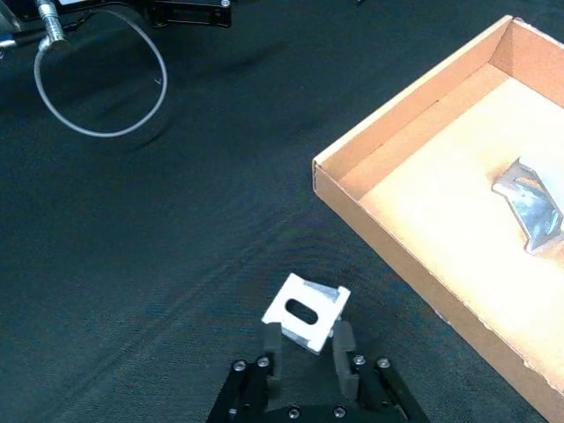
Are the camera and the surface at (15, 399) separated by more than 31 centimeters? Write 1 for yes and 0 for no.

0

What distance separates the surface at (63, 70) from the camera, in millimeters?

approx. 323 millimeters

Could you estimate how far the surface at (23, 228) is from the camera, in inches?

approx. 10.0 inches

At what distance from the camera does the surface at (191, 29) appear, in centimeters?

approx. 33.9 centimeters

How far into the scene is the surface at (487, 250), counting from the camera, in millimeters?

approx. 224 millimeters

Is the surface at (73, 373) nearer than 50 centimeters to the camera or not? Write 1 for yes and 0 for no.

1

